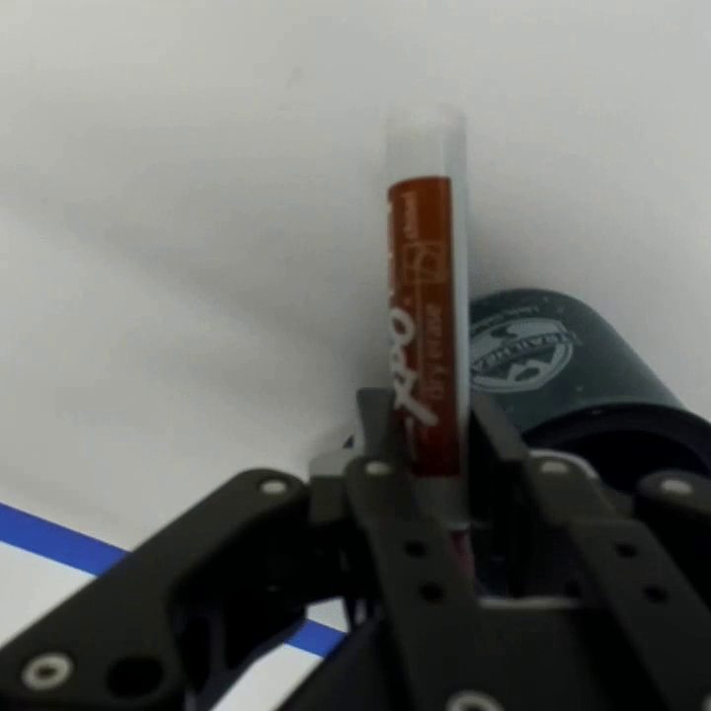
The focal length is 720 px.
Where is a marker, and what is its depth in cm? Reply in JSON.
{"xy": [427, 194], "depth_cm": 15.0}
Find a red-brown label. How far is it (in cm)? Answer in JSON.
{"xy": [423, 277], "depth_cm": 15.0}
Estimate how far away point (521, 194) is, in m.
0.273
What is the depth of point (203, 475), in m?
0.338
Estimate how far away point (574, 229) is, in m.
0.281
